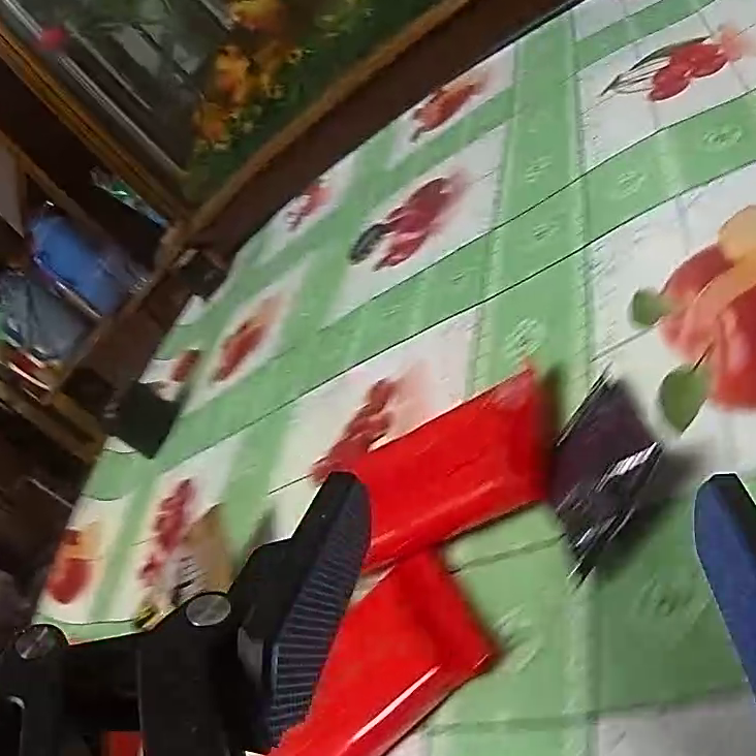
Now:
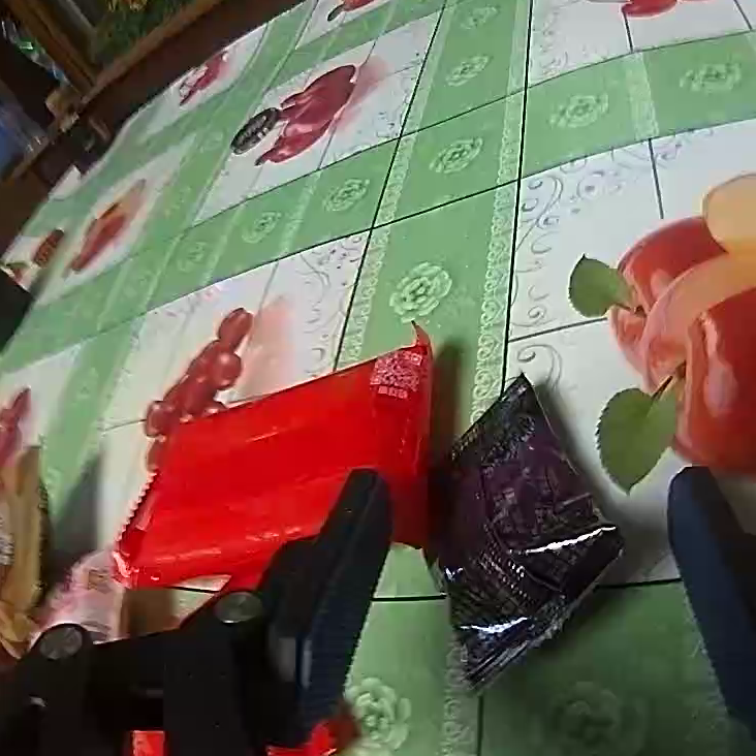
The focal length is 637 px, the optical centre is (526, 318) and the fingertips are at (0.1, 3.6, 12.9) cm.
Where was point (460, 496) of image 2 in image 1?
[560, 463]
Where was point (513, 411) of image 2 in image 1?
[599, 402]
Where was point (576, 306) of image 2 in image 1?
[636, 323]
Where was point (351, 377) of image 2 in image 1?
[474, 405]
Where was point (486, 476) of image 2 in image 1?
[581, 446]
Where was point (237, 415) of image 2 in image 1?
[383, 453]
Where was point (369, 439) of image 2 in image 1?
[492, 443]
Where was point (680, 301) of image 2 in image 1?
[706, 303]
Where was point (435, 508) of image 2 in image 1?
[549, 476]
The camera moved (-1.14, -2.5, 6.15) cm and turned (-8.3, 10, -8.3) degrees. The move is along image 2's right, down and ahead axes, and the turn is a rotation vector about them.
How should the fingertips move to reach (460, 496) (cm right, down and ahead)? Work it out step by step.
Match in image 1: (560, 463)
Lens distortion: small
Without the rotation = (560, 463) rotated by (8.3, -10, 8.3) degrees = (435, 365)
Parallax in y = 365 − 496 = -131 px
Pixels from centre = 365 − 318 = 47 px
Depth = (focal length × move down − pixels from centre × move ahead) / parallax = (637 × (-2.5) − 47 × 6.15) / (-131) = (-1592.5 − 289.05) / (-131) = -1881.55 / (-131) = 14.4 cm
Right of the camera ≈ -1.6 cm
Down from the camera ≈ 4.2 cm
From the fingertips = (right, down, depth) − fingertips = (-1.6, 4.2, 14.4) − (0.1, 3.6, 12.9) = (-1.7, 0.6, 1.5) cm
Between the fingers? maybe
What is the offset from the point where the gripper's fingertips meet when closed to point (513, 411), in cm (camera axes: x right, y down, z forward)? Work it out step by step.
Match in image 1: (599, 402)
Lens distortion: small
Without the rotation = (599, 402) rotated by (8.3, -10, 8.3) degrees = (481, 311)
Parallax in y = 311 − 411 = -100 px
Pixels from centre = 311 − 318 = -7 px
Depth = (focal length × move down − pixels from centre × move ahead) / parallax = (637 × (-2.5) − (-7) × 6.15) / (-100) = (-1592.5 − (-43.05)) / (-100) = -1549.45 / (-100) = 15.5 cm
Right of the camera = (x − centre x) × depth / focal length = (513 − 526) × 15.5 / 637 = -0.3 cm
Down from the camera = (y − centre y) × depth / focal length = (411 − 318) × 15.5 / 637 = 2.3 cm
From the fingertips = (right, down, depth) − fingertips = (-0.3, 2.3, 15.5) − (0.1, 3.6, 12.9) = (-0.4, -1.3, 2.6) cm
Between the fingers? no
